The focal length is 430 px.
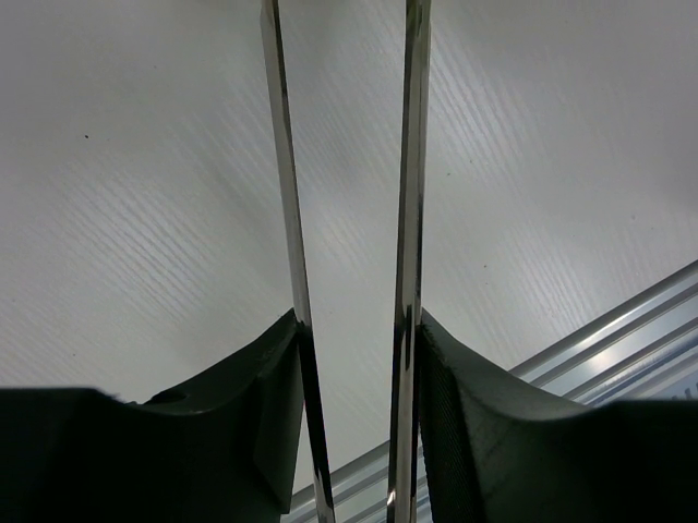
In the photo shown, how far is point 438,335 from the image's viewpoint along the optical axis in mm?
115

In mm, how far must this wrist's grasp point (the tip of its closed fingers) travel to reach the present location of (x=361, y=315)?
96

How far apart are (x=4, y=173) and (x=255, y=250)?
0.111 meters

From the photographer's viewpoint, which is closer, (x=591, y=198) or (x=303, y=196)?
(x=303, y=196)

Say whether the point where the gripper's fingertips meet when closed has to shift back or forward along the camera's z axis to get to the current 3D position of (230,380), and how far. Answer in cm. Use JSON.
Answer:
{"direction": "back", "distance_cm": 6.6}

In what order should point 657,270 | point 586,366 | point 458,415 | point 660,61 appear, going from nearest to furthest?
point 458,415 → point 660,61 → point 657,270 → point 586,366

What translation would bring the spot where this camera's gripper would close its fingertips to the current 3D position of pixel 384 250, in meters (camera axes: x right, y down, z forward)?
(0.015, -0.026, 0.080)

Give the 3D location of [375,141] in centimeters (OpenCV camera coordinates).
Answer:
(1.0, -5.8, 20.3)

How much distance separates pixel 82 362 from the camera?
227 millimetres

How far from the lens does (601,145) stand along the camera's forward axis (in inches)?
8.84

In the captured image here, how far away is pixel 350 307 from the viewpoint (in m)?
0.241

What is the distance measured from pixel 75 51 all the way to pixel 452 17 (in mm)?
156

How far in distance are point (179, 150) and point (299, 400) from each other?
5.06 inches

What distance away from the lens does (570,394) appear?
0.305 metres

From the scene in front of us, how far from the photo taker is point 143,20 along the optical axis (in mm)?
167

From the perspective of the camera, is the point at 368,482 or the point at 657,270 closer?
the point at 657,270

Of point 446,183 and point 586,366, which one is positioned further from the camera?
point 586,366

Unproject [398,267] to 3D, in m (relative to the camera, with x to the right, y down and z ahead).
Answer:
(0.024, 0.003, 0.235)

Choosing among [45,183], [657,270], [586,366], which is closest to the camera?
[45,183]

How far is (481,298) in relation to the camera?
25.4cm

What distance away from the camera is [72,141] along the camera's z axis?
7.11 inches

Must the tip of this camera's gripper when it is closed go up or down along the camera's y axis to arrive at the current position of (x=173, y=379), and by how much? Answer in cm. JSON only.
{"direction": "down", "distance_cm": 4.8}

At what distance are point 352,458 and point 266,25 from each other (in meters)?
0.265

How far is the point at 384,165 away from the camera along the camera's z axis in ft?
0.686

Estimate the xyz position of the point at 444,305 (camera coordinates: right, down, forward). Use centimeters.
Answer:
(5.3, 2.6, 25.2)

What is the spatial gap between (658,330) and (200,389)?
323 mm

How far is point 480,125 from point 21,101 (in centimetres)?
20.1
